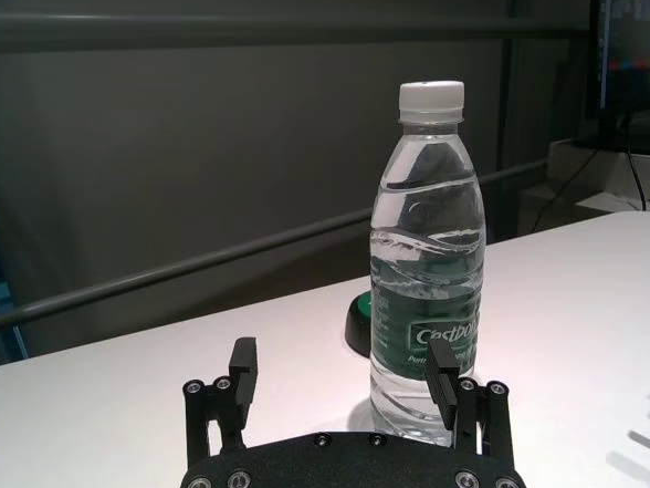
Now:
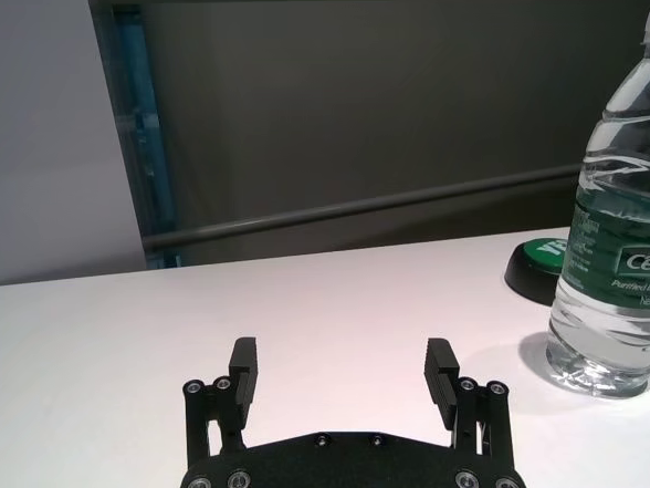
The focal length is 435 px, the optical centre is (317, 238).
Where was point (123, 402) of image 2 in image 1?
out of view
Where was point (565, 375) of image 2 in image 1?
hidden
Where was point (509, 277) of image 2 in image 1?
[347, 335]
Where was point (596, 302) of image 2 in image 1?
[399, 378]
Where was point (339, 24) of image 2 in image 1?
[182, 73]
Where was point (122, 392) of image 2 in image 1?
out of view
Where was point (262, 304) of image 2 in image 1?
[76, 409]
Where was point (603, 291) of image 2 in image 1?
[402, 367]
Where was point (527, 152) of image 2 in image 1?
hidden
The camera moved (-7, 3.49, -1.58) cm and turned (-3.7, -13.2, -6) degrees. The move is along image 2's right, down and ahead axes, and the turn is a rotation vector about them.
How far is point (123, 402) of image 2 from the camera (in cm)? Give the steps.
Match in image 1: out of view, so can't triangulate
Depth by eye ≈ 30.1 cm
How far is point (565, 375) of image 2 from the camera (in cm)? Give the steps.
Match in image 1: hidden, so can't triangulate
Depth by eye ≈ 29.0 cm
